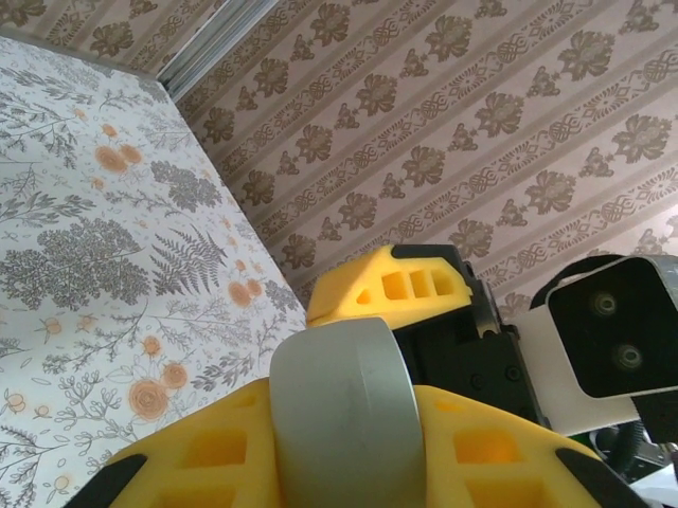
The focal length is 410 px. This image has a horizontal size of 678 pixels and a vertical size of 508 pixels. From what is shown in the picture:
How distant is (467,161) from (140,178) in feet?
1.573

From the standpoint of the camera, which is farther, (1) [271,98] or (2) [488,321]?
(1) [271,98]

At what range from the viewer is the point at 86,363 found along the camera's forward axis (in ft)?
1.171

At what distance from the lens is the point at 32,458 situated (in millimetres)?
291

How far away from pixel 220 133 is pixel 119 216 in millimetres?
352

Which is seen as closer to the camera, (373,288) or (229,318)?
(373,288)

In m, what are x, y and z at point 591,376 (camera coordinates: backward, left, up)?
(-0.145, -0.088, -0.043)

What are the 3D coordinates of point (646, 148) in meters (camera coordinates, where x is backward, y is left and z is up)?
(-0.575, -0.429, 0.150)

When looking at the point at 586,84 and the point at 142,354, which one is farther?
the point at 586,84

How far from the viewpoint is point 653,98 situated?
56.4cm

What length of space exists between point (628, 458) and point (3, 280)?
470mm

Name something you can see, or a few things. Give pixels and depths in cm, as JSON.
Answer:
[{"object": "case", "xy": [344, 402], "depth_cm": 7.0}]

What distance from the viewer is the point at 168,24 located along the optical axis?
2.178 ft

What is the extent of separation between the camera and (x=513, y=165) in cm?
63.1

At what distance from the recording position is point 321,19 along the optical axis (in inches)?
26.83

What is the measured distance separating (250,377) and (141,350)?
0.147m

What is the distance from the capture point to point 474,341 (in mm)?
176

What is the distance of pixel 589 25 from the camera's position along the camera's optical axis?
571mm
